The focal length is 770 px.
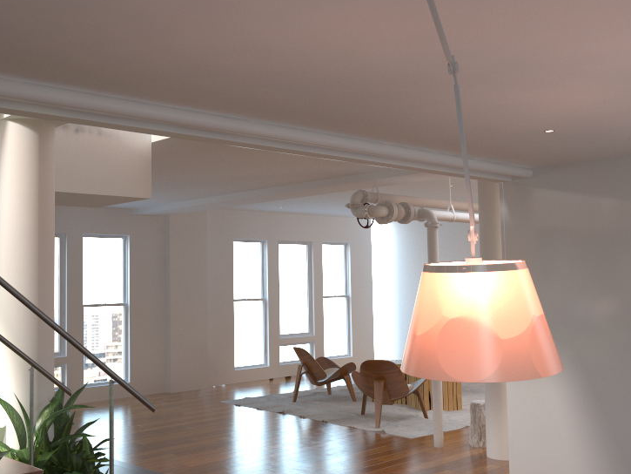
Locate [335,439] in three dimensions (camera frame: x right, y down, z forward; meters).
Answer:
(0.20, 2.05, 7.86)

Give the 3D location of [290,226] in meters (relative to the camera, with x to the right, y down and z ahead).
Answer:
(-0.44, -0.18, 13.48)

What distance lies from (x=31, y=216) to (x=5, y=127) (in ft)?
1.78

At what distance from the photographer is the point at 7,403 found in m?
4.24

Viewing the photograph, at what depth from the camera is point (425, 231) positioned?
14.6m

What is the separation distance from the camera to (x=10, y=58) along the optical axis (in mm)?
2532

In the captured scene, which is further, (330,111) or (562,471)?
(562,471)

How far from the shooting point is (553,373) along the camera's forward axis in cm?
164

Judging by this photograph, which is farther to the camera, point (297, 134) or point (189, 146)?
point (189, 146)

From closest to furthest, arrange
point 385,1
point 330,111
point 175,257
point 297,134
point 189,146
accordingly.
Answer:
point 385,1 < point 330,111 < point 297,134 < point 189,146 < point 175,257

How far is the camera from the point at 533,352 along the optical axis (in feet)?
5.29

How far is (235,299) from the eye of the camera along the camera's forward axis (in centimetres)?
1269

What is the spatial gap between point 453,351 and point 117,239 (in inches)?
398

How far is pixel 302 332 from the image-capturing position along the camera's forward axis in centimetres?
1365

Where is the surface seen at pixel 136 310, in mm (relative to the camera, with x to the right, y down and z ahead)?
(-2616, 1073, 11227)

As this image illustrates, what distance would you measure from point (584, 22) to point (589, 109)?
1273 millimetres

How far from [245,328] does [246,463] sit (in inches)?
232

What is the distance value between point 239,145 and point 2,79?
4.22ft

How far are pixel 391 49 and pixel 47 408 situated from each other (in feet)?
9.81

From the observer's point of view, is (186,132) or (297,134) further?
(297,134)

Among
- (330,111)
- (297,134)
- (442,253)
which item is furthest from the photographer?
(442,253)

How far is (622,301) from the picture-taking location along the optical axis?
4.83 m

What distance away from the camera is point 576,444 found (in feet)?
16.5
